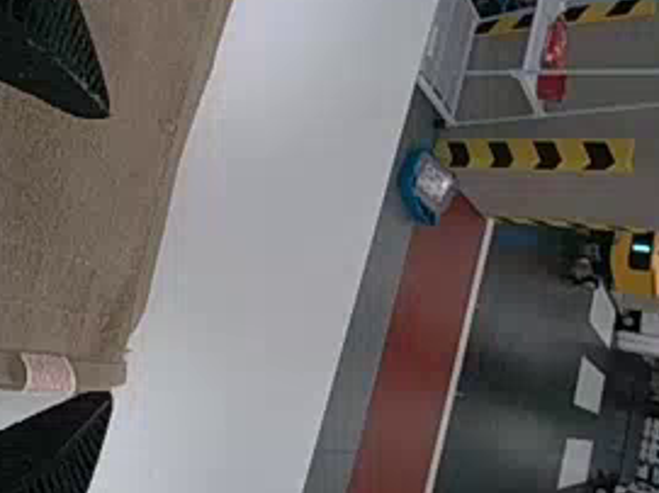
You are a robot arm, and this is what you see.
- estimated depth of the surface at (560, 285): 470 centimeters
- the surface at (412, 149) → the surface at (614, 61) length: 85 centimeters
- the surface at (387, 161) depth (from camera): 55 centimeters
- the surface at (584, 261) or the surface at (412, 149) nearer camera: The surface at (412, 149)
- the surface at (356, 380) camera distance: 215 centimeters
